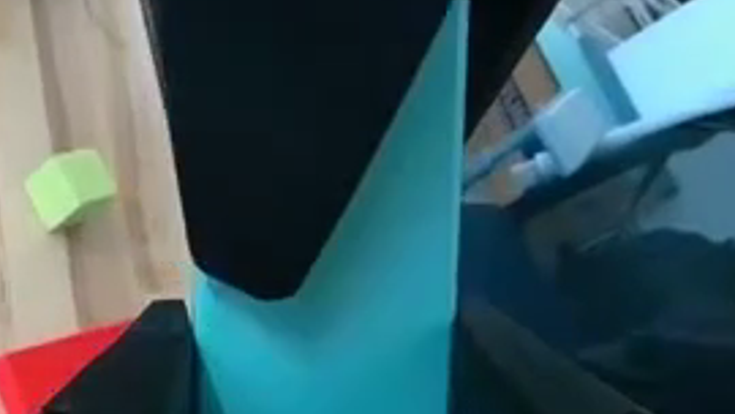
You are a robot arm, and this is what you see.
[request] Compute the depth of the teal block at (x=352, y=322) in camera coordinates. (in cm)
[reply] 9.9 cm
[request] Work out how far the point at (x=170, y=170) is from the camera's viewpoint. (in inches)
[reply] 21.3 in
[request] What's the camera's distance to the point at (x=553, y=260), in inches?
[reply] 70.4 in
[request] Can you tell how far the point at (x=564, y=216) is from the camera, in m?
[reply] 1.755 m
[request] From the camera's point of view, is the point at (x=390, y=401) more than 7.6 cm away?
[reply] yes
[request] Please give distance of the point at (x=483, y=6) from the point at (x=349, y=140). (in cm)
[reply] 4.0 cm
